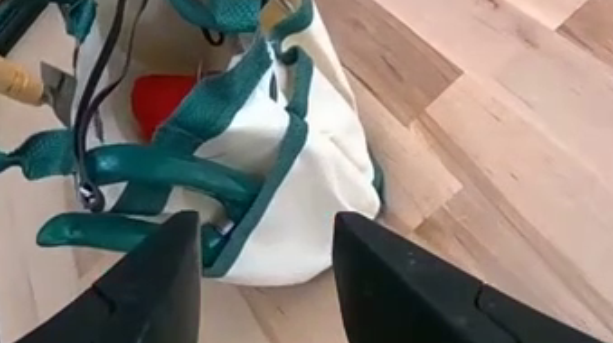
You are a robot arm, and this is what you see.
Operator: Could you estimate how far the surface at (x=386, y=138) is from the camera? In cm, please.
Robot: 35 cm
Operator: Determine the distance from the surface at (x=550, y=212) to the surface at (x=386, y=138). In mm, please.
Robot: 96 mm
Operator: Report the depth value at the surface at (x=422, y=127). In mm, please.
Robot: 338 mm
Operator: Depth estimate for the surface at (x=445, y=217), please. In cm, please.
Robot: 31 cm
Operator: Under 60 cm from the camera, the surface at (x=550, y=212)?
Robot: Yes
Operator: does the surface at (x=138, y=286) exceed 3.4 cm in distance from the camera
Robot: Yes
